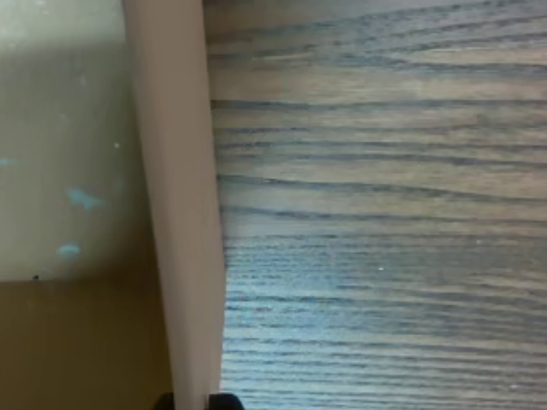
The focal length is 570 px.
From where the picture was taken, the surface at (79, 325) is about 0.153 metres away.
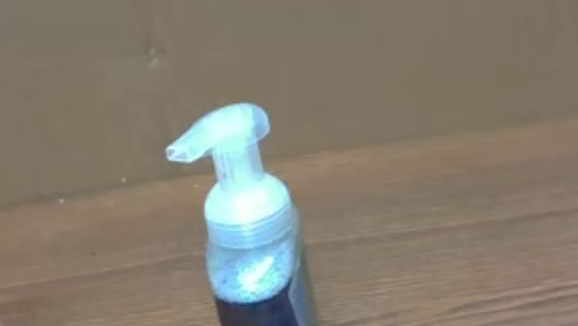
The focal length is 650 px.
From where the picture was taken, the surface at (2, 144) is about 0.621 metres away.
